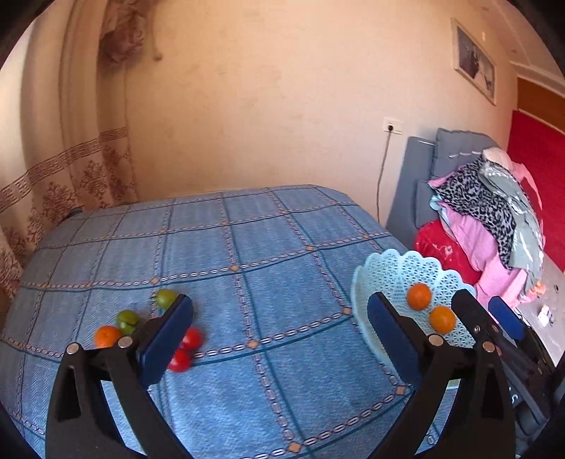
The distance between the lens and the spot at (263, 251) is 35 cm.
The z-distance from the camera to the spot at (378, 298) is 10 cm.
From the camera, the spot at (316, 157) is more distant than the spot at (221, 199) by 66 cm.
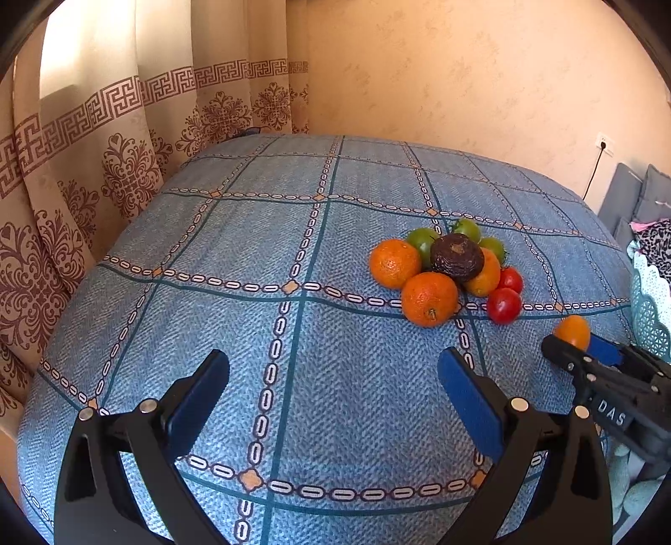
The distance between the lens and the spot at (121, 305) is 16 cm.
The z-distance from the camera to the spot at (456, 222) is 22 cm.
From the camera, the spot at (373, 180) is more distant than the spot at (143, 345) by 16 cm.
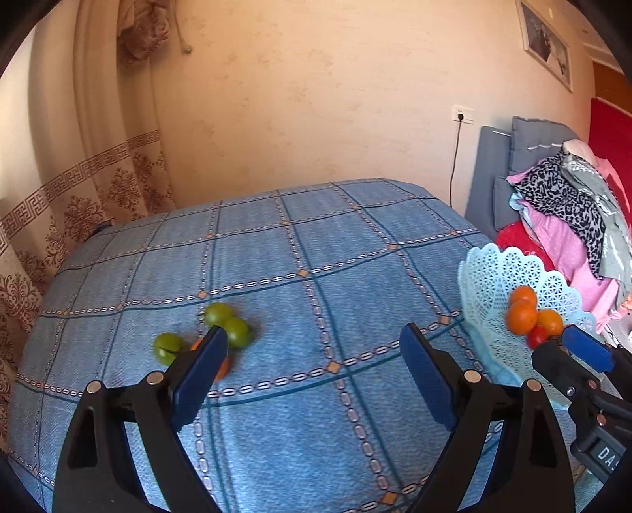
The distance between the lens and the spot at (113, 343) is 20 cm.
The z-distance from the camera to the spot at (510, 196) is 101 cm.
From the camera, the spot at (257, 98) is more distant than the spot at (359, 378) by 64 cm.
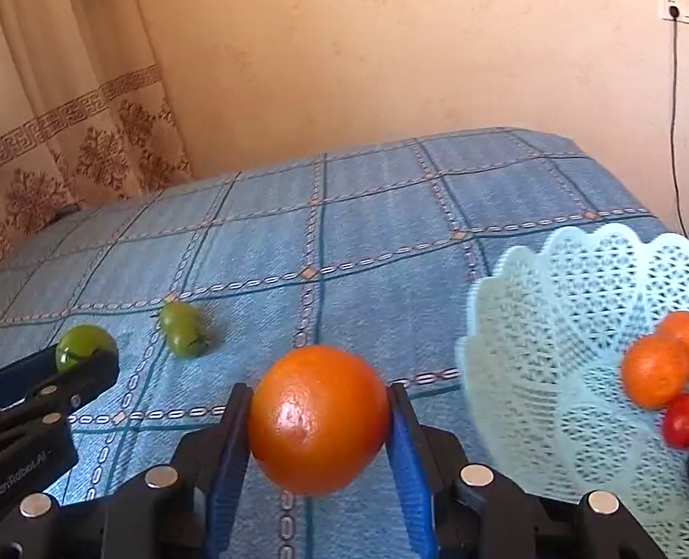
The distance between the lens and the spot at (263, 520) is 19 cm.
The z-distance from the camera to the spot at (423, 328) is 28 cm.
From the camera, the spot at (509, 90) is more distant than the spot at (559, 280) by 80 cm.
